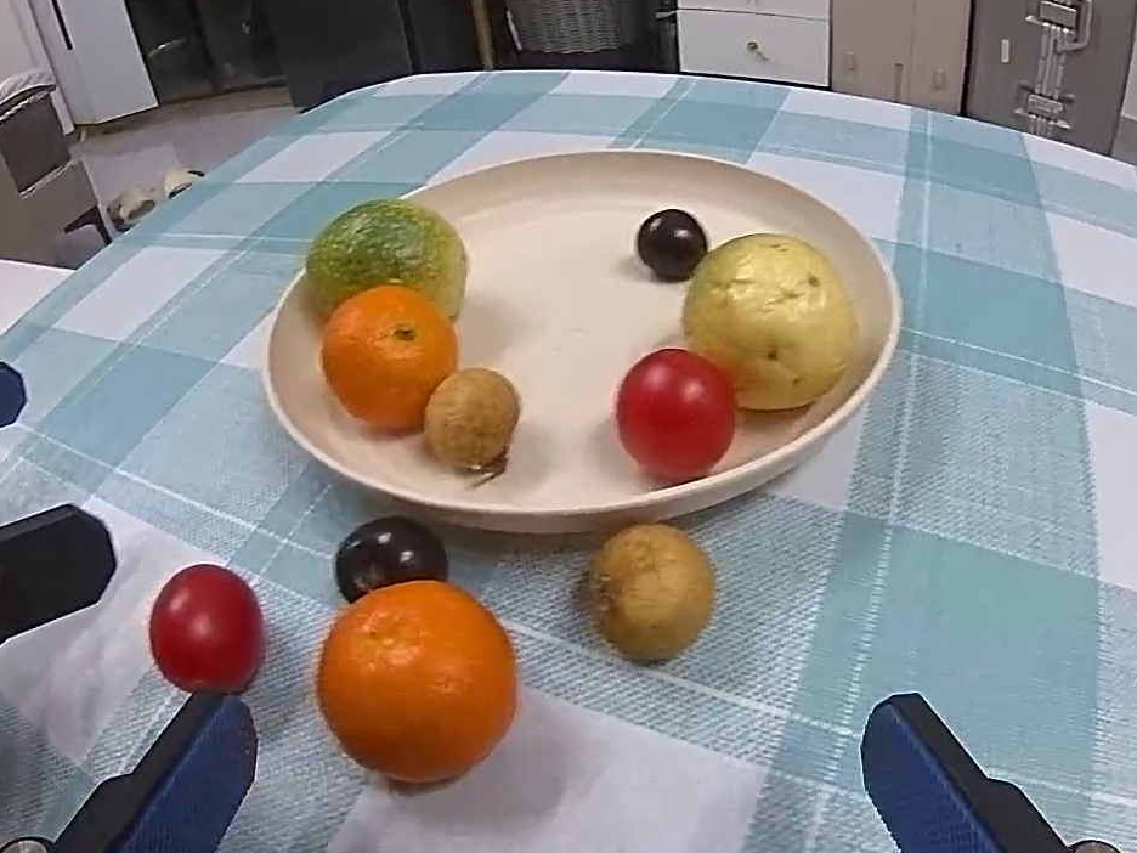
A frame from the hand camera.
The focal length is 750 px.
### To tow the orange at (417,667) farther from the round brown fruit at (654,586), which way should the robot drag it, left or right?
left

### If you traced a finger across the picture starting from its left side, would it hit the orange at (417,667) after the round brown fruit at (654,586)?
no

